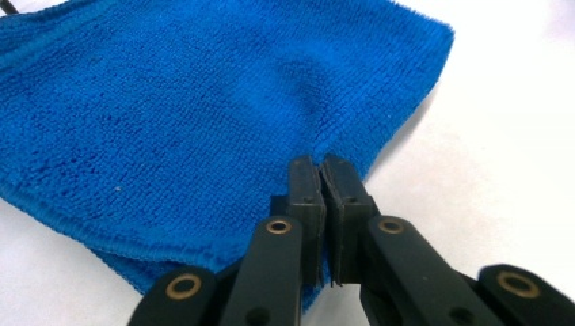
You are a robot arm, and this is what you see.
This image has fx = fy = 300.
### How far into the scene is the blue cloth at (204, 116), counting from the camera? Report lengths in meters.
0.11 m

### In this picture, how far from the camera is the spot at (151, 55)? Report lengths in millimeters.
127 mm

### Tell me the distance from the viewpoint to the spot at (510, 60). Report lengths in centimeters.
16 cm

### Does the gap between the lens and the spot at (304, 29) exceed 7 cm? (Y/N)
Y

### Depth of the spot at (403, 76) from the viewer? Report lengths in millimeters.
122 mm

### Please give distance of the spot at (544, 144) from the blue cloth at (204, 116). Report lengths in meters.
0.15 m

